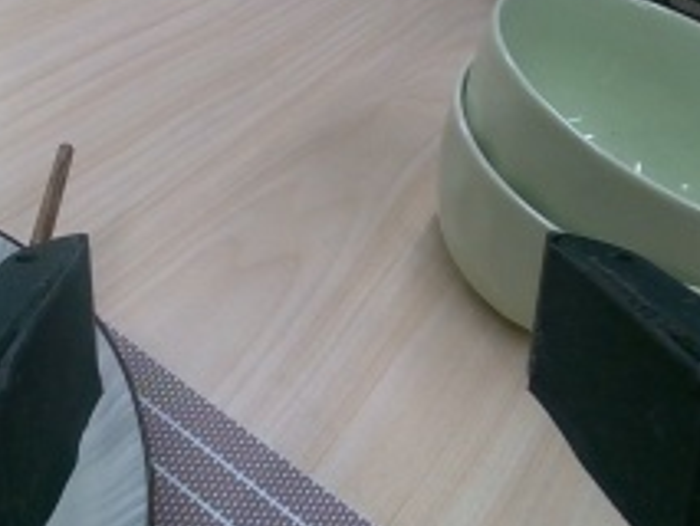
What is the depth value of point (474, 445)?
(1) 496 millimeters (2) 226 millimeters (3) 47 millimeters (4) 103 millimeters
(2) 226 millimeters
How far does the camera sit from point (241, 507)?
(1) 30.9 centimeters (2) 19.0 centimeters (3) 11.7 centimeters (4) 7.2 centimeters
(2) 19.0 centimeters
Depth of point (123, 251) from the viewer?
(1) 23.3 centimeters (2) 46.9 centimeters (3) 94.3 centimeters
(1) 23.3 centimeters
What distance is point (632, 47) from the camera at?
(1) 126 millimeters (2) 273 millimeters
(2) 273 millimeters
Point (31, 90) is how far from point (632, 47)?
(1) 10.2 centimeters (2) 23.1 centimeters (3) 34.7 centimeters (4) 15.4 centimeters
(2) 23.1 centimeters
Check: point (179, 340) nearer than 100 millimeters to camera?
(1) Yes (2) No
(2) No
